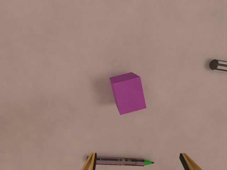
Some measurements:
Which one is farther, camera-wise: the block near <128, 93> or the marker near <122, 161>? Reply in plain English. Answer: That would be the marker.
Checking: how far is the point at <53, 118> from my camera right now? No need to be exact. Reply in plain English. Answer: 28 centimetres from the camera.
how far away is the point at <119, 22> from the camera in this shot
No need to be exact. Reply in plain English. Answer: Somewhere near 26 centimetres.
